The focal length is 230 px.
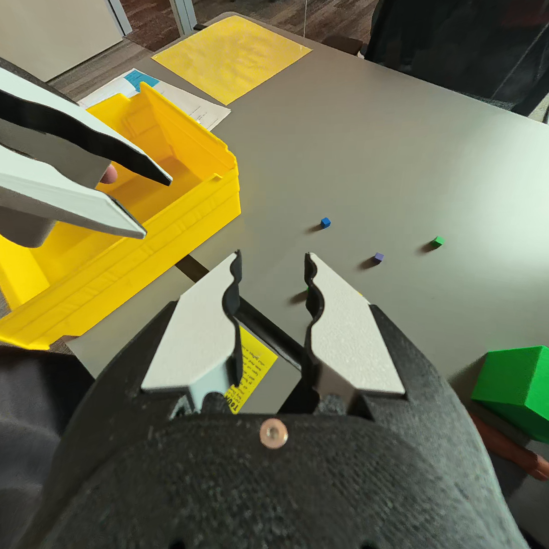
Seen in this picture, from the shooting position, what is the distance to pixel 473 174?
36.8cm

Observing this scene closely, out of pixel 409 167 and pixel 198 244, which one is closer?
pixel 198 244

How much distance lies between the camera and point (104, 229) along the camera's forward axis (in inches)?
4.88

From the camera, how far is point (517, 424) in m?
0.224

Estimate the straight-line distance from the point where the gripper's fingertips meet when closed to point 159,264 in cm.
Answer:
20.4

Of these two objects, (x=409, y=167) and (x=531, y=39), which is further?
(x=531, y=39)

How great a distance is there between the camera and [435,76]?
0.646m

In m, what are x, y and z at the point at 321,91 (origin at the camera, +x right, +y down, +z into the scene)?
(0.095, -0.373, 0.468)

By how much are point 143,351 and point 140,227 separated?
3.42 inches

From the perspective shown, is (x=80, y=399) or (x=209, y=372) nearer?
(x=209, y=372)

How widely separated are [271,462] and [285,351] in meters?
0.234

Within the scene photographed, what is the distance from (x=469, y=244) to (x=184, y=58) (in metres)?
0.694

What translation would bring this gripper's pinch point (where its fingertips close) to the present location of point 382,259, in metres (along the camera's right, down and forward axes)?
(0.148, -0.007, 0.163)

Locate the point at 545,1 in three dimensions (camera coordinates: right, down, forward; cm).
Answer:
(57.5, -57.8, 48.8)

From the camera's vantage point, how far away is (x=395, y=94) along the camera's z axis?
0.455 m

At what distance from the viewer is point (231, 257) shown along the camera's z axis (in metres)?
0.120

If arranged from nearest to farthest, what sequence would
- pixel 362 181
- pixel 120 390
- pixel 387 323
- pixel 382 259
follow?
1. pixel 120 390
2. pixel 387 323
3. pixel 382 259
4. pixel 362 181

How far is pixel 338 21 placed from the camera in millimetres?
2045

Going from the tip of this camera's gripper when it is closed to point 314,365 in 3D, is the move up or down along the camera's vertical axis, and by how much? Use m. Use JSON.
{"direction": "down", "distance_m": 0.043}

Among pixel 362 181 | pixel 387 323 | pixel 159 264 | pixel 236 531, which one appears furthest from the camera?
pixel 362 181

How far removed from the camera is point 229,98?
468mm

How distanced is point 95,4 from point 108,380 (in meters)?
3.047

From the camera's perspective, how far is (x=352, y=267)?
312 mm

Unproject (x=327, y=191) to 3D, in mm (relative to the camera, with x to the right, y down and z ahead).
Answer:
(84, -133, 366)

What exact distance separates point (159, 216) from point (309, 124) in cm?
34.6

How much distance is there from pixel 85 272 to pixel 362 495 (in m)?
0.267

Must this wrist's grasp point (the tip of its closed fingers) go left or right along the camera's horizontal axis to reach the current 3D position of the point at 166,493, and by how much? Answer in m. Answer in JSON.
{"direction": "left", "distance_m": 0.020}
